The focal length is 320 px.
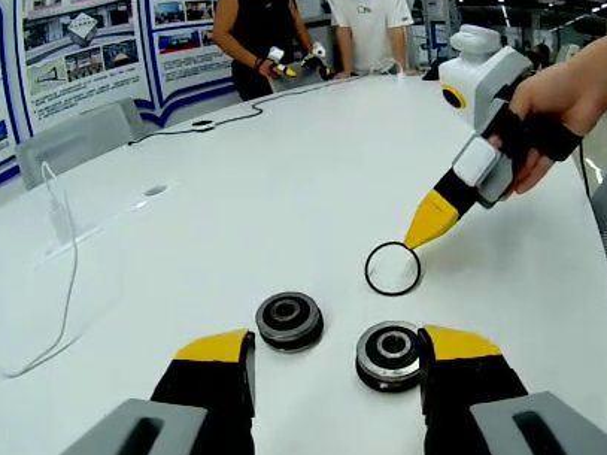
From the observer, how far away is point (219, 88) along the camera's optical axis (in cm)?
245.8

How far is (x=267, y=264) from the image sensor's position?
11.05 inches

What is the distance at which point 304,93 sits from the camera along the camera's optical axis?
1215 millimetres

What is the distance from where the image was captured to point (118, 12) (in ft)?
4.942

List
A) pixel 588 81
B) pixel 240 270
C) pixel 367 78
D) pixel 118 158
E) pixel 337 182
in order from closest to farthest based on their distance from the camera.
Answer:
pixel 588 81 < pixel 240 270 < pixel 337 182 < pixel 118 158 < pixel 367 78

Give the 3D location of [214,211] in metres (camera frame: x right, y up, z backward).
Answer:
(-0.114, 0.019, -0.390)

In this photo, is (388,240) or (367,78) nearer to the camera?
(388,240)

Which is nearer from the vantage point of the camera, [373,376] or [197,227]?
[373,376]

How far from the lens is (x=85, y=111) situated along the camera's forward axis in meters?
1.612

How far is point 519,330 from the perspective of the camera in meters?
0.164

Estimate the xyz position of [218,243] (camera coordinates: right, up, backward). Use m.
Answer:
(-0.089, -0.018, -0.322)

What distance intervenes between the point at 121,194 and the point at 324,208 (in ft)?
1.266

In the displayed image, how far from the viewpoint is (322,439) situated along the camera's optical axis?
140 millimetres

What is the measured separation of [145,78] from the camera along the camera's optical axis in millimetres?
1892

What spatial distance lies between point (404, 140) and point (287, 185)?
0.236 metres

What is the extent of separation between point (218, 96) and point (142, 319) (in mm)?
2605

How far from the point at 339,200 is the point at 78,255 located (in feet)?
1.137

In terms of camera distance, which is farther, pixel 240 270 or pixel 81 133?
pixel 81 133

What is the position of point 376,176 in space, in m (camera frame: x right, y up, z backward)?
(0.095, 0.066, -0.401)

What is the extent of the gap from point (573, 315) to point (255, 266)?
262 mm

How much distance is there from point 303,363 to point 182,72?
2497mm

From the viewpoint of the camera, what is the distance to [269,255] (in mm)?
292

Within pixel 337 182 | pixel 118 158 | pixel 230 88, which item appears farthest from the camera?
pixel 230 88
